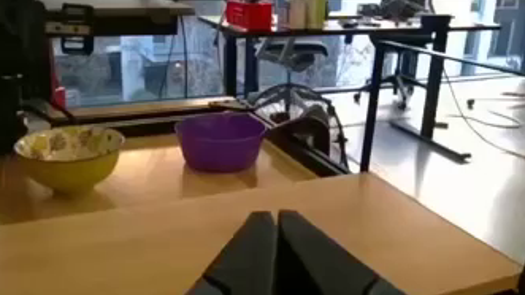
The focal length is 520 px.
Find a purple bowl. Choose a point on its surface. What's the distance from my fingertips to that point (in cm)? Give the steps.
Where the fingertips would meet: pixel (280, 231), depth ≈ 10.9 cm
Purple bowl: pixel (222, 148), depth ≈ 62.5 cm
Forward = object depth − fingertip depth = 62.5 − 10.9 = 51.6 cm
Right of the fingertips ≈ -2.0 cm
Down from the fingertips ≈ -1.3 cm
Distance = √(forward² + right² + down²) = √(51.6² + (-2.0)² + (-1.3)²) = 51.7 cm
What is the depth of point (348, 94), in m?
3.686
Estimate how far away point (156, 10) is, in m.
1.258
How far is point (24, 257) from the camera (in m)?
0.367
